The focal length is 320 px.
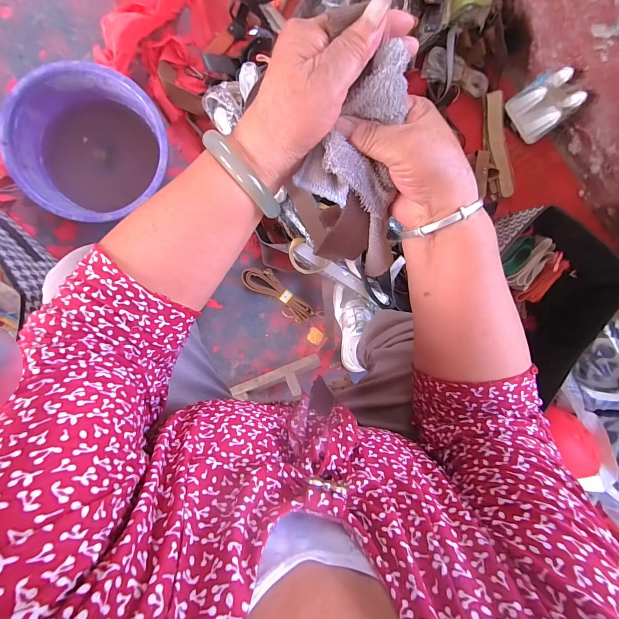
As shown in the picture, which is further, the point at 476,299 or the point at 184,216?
the point at 476,299

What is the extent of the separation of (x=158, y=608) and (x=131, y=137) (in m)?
0.854

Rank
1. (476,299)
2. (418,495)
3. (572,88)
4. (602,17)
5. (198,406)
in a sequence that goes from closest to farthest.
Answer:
1. (418,495)
2. (476,299)
3. (198,406)
4. (602,17)
5. (572,88)

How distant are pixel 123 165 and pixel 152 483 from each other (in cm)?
77.4

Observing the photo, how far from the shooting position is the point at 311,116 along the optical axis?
200mm

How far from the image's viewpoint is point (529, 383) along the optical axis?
0.912 feet

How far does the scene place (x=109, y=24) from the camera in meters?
0.653

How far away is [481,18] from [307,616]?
1.076 meters

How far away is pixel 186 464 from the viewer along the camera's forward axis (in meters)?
0.231

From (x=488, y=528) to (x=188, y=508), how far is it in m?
0.193

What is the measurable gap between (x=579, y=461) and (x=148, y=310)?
1.000 metres

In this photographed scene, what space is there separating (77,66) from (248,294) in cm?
54.7

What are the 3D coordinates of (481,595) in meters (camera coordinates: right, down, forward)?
(0.093, 0.155, 0.174)

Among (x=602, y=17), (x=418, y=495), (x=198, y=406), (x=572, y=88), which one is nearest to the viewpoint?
(x=418, y=495)

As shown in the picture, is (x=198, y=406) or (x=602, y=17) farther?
(x=602, y=17)

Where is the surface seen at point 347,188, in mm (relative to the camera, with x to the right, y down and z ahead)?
(28, -89, 237)

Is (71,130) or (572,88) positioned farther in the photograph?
(572,88)

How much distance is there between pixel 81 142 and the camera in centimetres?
68.0

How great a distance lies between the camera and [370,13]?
0.625 ft

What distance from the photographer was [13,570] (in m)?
0.127

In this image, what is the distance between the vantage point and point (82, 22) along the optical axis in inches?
27.99

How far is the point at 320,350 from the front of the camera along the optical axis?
32.59 inches

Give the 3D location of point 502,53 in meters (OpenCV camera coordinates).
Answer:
(0.470, -0.624, 0.783)
